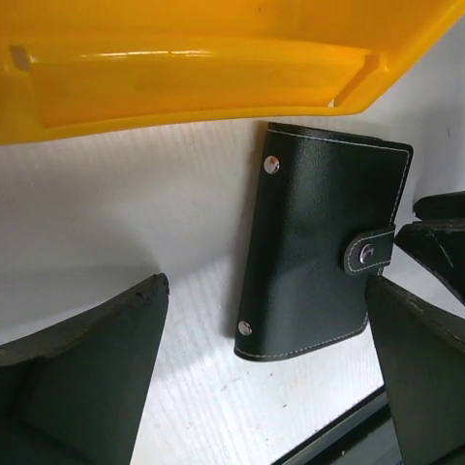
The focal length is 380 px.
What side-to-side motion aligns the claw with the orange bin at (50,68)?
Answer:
Left 39 mm.
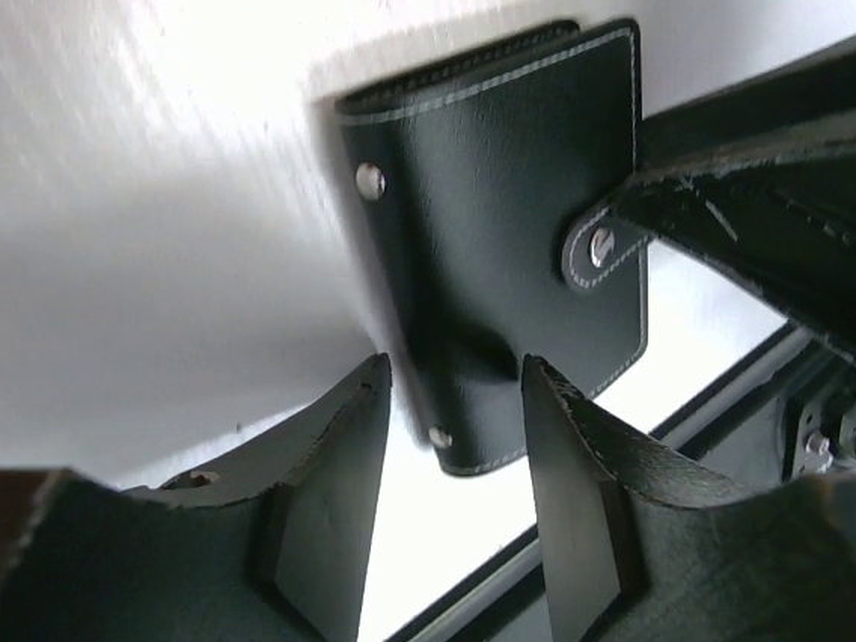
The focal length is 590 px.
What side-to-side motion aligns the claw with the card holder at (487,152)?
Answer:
Right 8 mm.
